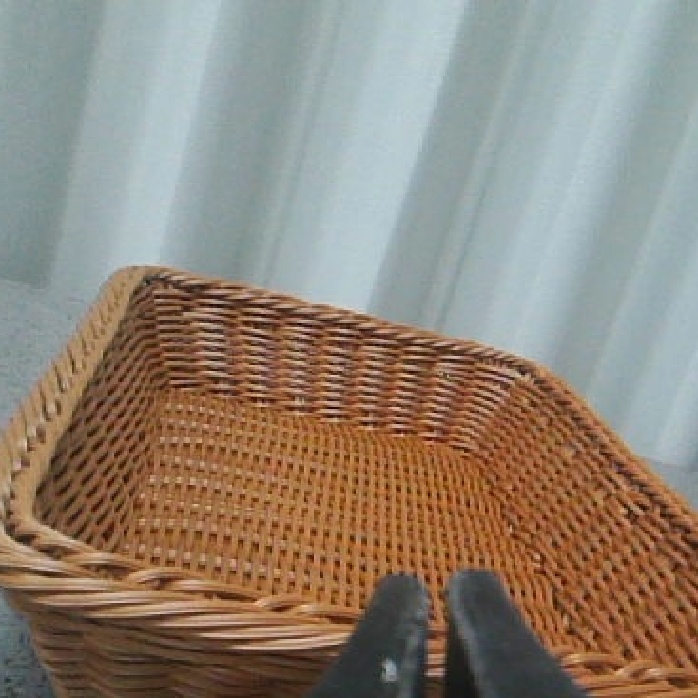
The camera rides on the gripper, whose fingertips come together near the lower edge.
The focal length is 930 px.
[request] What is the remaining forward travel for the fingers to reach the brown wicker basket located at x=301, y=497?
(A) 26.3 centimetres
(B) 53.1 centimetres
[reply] (A)
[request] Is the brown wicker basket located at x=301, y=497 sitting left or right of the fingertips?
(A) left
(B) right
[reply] (A)
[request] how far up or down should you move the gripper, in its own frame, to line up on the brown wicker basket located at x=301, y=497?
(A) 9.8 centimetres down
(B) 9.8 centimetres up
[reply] (A)
